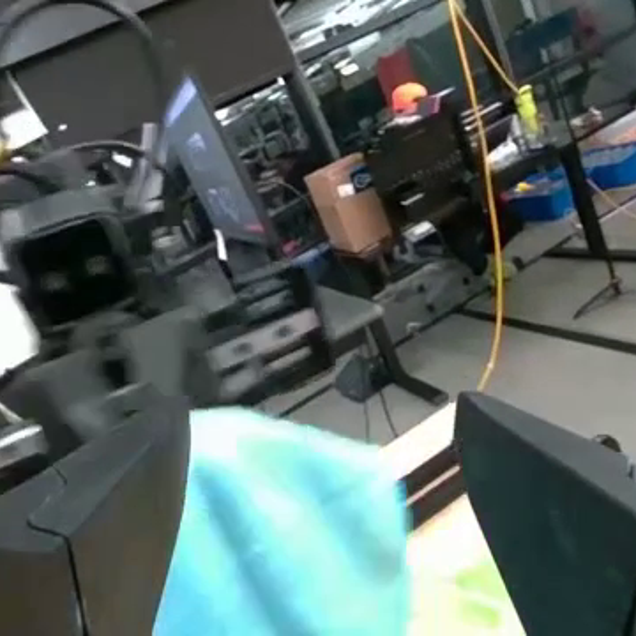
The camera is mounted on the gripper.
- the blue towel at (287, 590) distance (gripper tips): 5 cm
